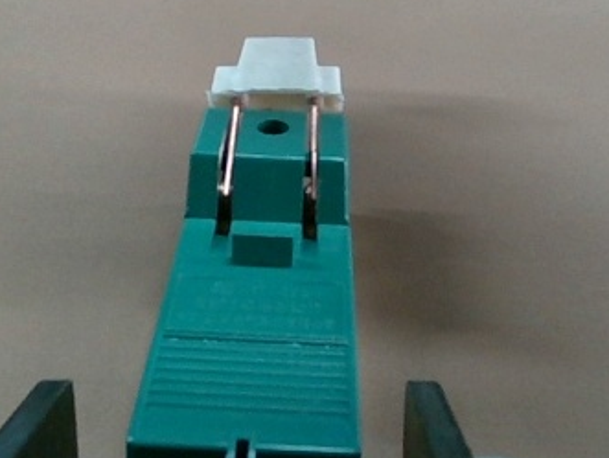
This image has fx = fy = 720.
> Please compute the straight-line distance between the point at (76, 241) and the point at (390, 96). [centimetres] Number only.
16.2
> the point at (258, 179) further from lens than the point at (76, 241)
No.
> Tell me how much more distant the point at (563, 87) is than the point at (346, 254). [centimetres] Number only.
16.7
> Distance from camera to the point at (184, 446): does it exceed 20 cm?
No.
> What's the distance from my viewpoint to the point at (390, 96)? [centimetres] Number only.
32.3
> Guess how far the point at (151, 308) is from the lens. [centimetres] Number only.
20.0
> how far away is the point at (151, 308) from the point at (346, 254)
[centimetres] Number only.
6.1
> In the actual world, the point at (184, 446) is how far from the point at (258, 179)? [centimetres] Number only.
7.2
